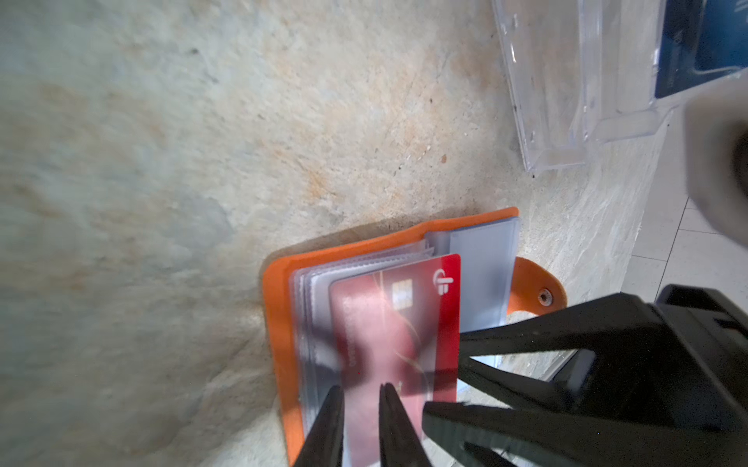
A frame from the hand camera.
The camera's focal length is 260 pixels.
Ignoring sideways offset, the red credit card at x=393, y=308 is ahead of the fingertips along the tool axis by 1.7 cm.
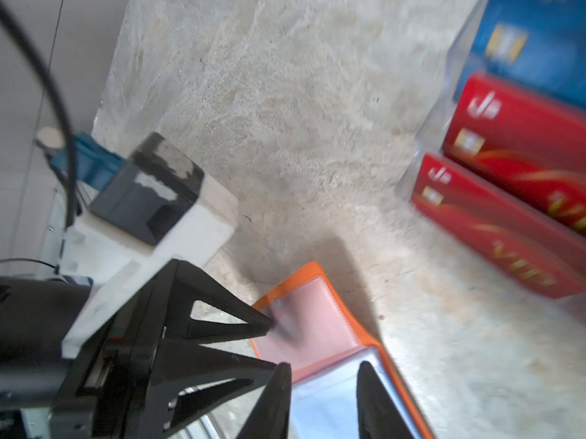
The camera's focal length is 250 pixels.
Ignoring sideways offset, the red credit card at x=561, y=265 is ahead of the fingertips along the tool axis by 2.6 cm.
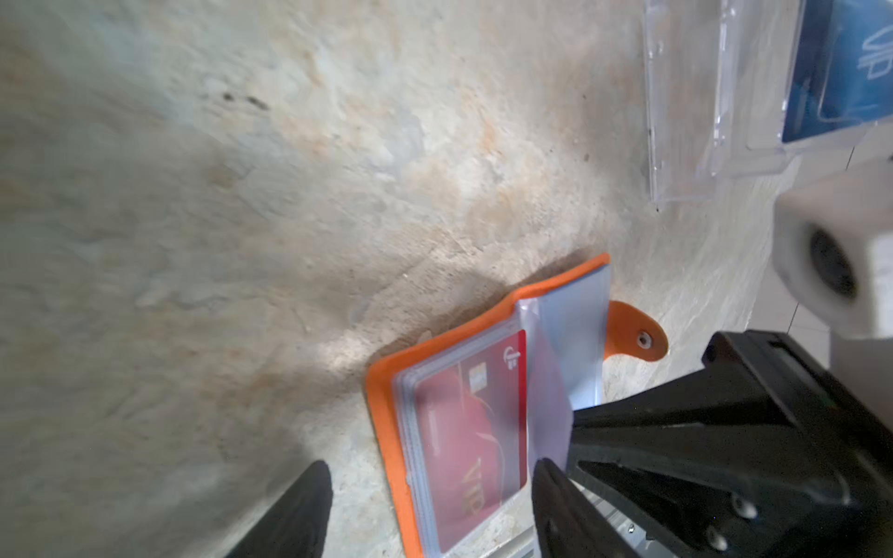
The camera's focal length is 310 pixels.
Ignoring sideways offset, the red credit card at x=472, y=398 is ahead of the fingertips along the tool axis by 3.4 cm.
